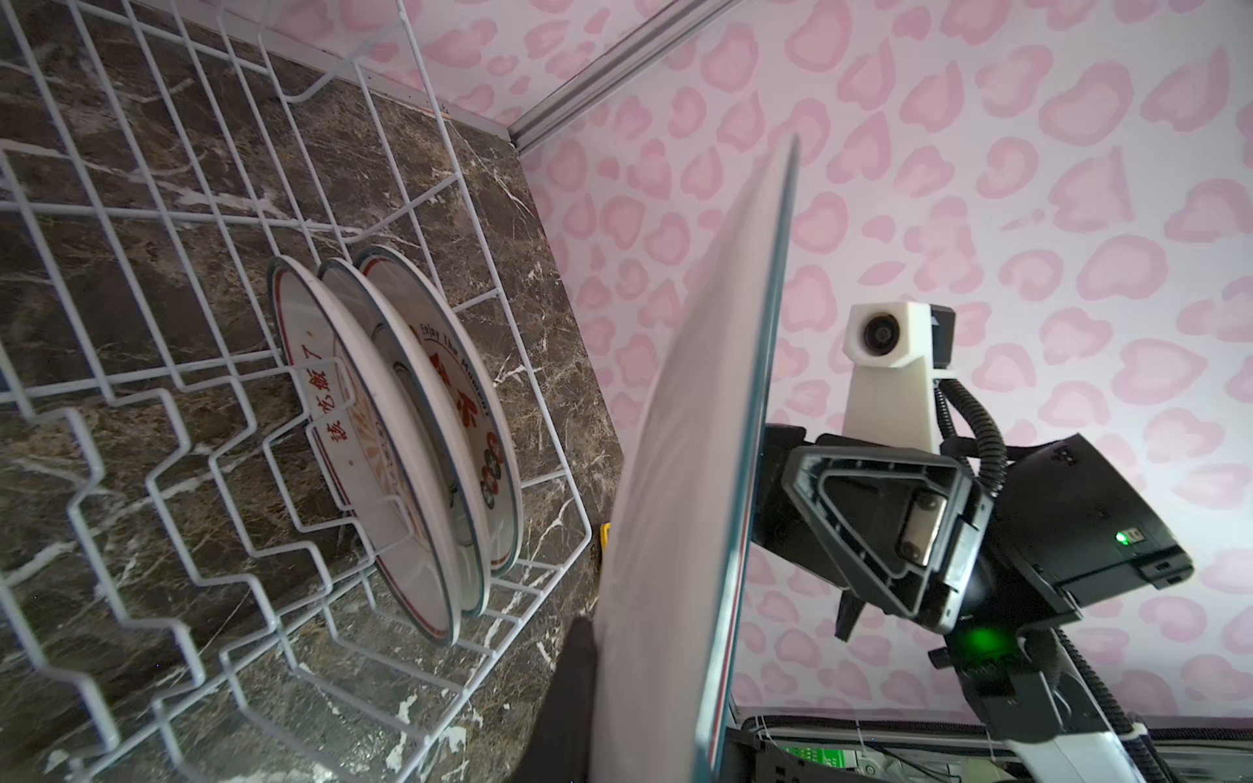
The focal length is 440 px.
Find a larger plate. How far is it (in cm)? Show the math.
Location: (437, 422)
Edges: (356, 269), (489, 577)
Apparent span = sqrt((489 - 356)**2 + (577 - 269)**2) = 335 px
True span ~ 13.9 cm
Distance from the camera = focal length * true span / apparent span = 440 * 13.9 / 335 = 18.3 cm
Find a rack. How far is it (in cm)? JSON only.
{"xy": [106, 389], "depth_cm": 20.5}
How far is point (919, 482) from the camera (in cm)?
18.2
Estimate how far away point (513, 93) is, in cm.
60.2
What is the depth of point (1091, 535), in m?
0.208
